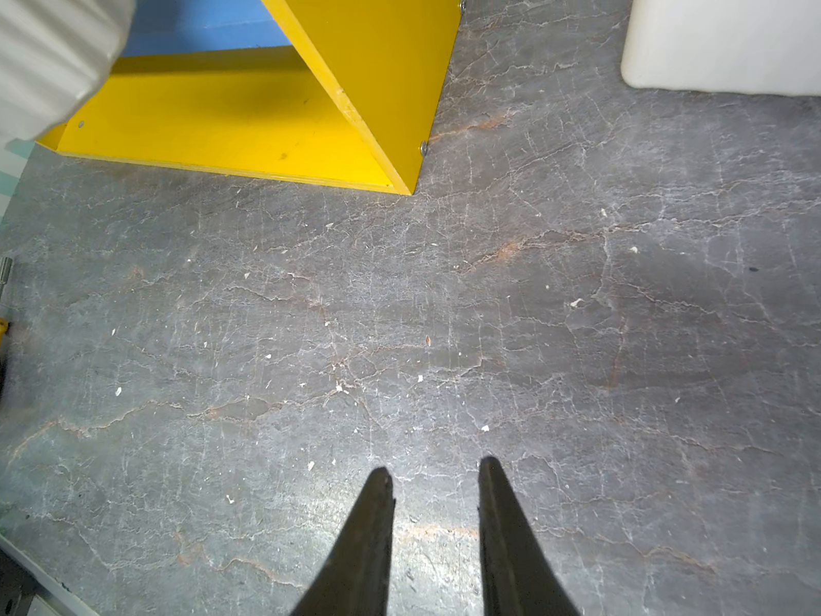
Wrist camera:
After going 9 cm forward, am I still short of the blue board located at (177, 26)? (yes/no) yes
Relative to my gripper, is the blue board on the left or the right? From what I can see, left.
For the blue board, give the up-or-down offset from the gripper's boresight in the wrist image. Report lengths in cm. Target offset 12.6 cm up.
